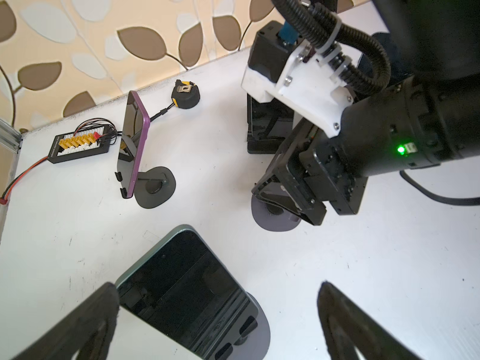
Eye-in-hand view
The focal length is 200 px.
The camera is staying still. Which way should the dark round-based stand near (156,184) move so it's centred from side to side in the photo?
right
Up or down in the image: which way must the dark round-based stand near (156,184) move to reach the purple phone?
up
If the gripper stays put, must the purple phone move to the right to align with it? Answer yes or no.
yes
Along the horizontal axis, is the end effector right of the tape measure? Answer yes or no.
yes
The dark round-based stand near (156,184) is the goal: which vertical direction on screen gets the tape measure there?
down
Is the purple phone farther from or closer to the camera than the tape measure? State which.
closer
